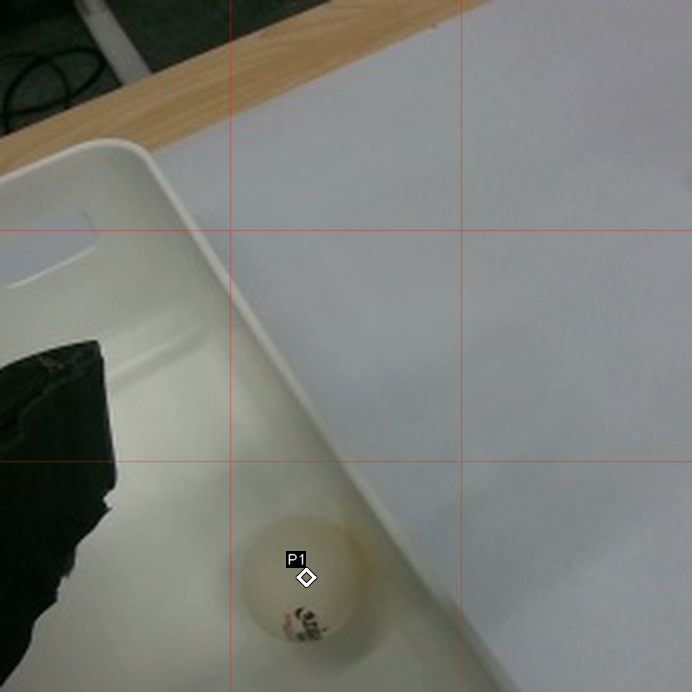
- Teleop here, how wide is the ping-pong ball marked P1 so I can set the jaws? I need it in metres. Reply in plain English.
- roughly 0.046 m
